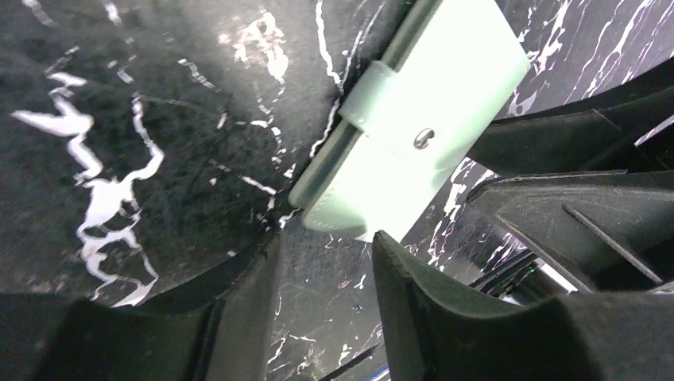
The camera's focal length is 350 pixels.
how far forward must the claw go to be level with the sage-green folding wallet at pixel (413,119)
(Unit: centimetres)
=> 2.1
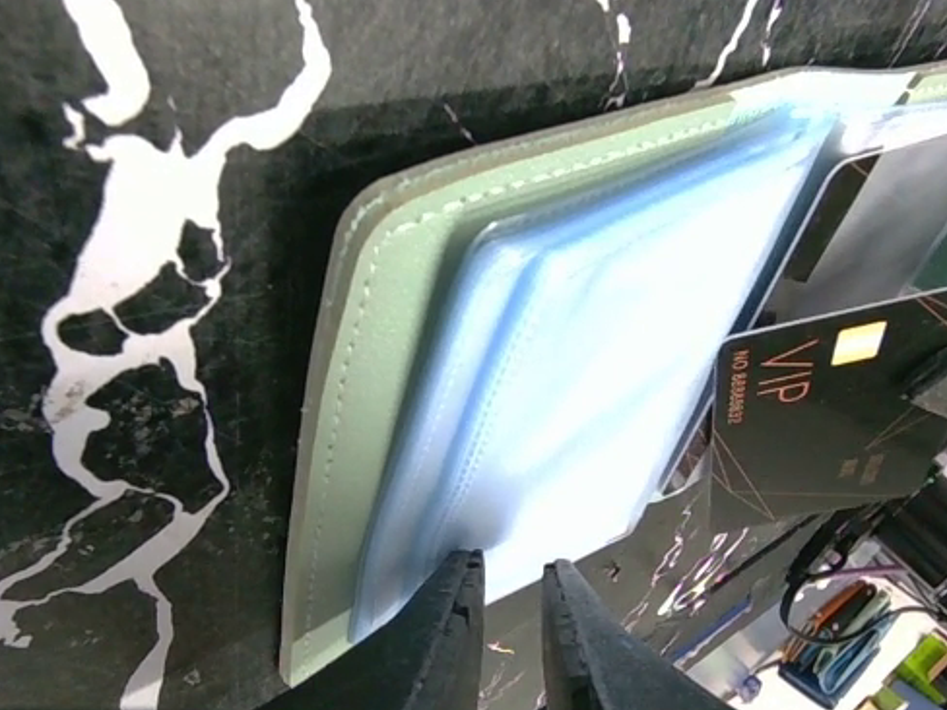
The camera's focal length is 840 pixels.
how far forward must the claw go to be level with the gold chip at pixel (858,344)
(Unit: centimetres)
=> 3.4
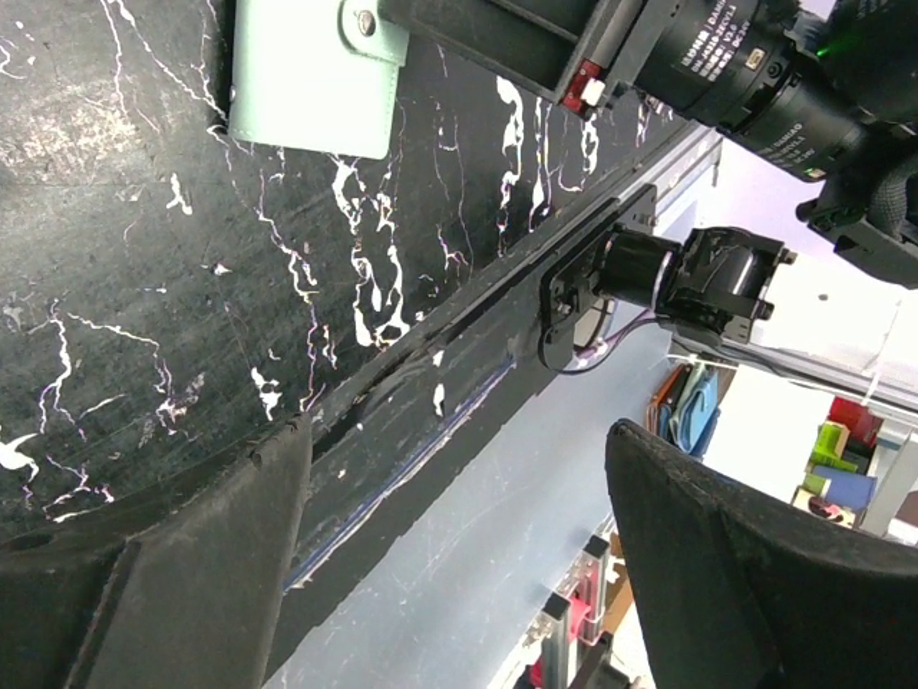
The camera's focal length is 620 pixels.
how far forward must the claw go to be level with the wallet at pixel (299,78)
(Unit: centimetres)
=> 14.9
